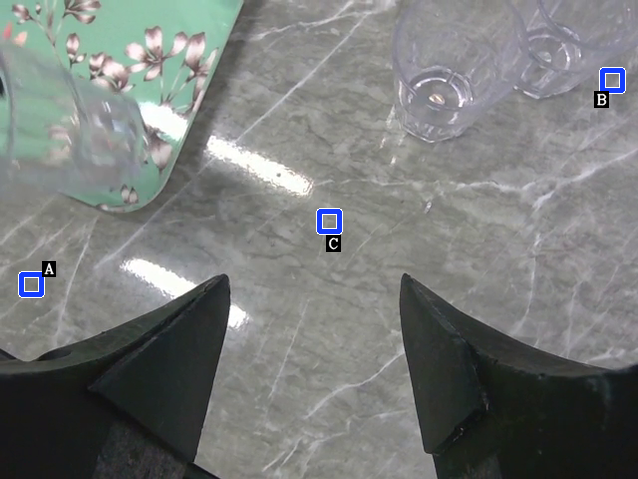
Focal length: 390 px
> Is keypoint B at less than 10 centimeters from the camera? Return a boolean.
false
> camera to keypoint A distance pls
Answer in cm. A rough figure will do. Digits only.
35
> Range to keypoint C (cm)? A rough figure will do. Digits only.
33
